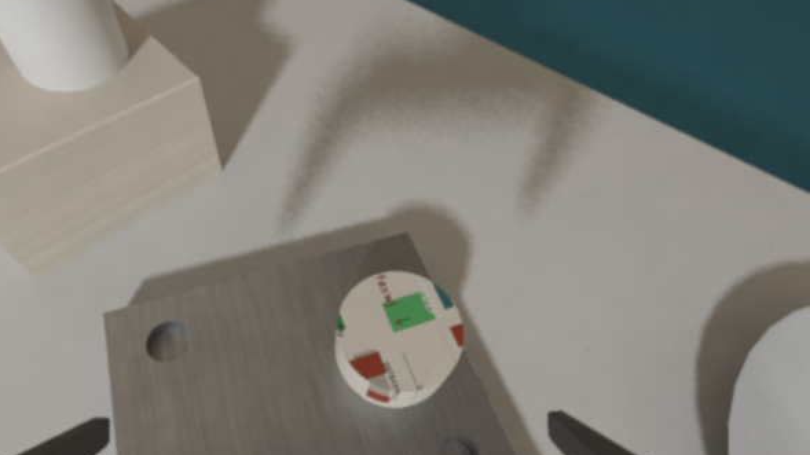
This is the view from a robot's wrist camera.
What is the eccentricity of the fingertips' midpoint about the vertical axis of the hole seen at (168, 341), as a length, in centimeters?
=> roughly 7.4 cm
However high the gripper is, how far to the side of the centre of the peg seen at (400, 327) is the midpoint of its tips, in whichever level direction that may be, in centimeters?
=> roughly 4.8 cm
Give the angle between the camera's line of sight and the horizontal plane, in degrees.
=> roughly 55 degrees
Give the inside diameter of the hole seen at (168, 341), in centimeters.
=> roughly 1.7 cm
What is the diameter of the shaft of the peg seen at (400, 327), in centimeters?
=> roughly 4.6 cm
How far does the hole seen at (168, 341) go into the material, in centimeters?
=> roughly 0.7 cm
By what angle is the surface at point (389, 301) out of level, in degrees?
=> roughly 0 degrees
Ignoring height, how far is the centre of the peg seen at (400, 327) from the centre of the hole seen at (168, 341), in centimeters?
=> roughly 8.7 cm
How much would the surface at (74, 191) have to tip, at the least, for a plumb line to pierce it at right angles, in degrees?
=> roughly 90 degrees
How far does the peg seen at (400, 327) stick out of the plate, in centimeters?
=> roughly 2.1 cm
